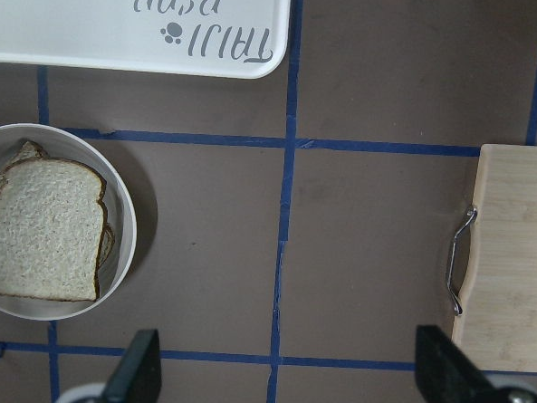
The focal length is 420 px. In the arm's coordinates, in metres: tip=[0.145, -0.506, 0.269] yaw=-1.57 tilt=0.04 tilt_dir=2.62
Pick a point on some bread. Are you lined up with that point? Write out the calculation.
Bread: at (47, 219)
Where the gripper would land: (271, 208)
Error right in the image ≈ -0.211 m
Error up in the image ≈ -0.001 m
Image right, in the arm's axes = (cos(yaw), sin(yaw)) = (cos(-1.57), sin(-1.57)) = (0.001, -1.000)
Image up, in the arm's axes = (-sin(yaw), cos(yaw)) = (1.000, 0.001)
Move = error right × image right + error up × image up = -0.211 × (0.001, -1.000) + (-0.001) × (1.000, 0.001) = (-0.001, 0.211) m
Target = tip + move = (0.145, -0.506) + (-0.001, 0.211) = (0.144, -0.295) m
Length of the move = √((-0.001)² + 0.211²) = 0.211 m
Lined up (within 0.02 m)? 0.211 ≥ 0.02, so no
